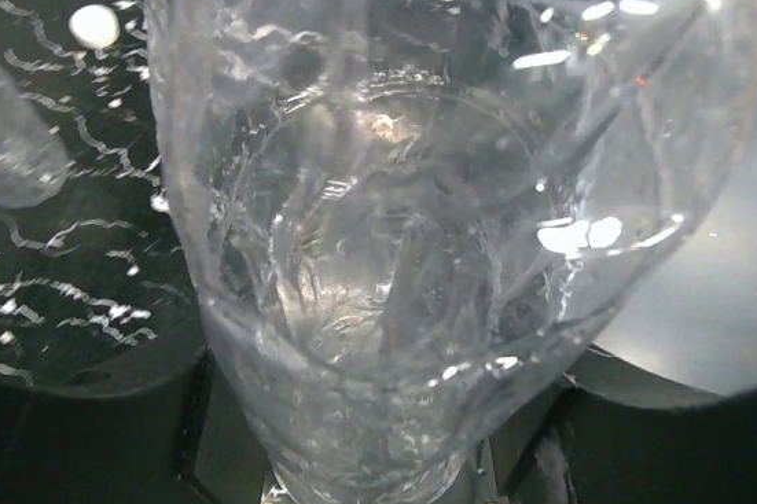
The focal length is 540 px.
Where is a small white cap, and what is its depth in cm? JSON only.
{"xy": [94, 25], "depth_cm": 43.9}
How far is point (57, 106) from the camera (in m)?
0.415
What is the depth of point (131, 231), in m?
0.407
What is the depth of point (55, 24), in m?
0.430
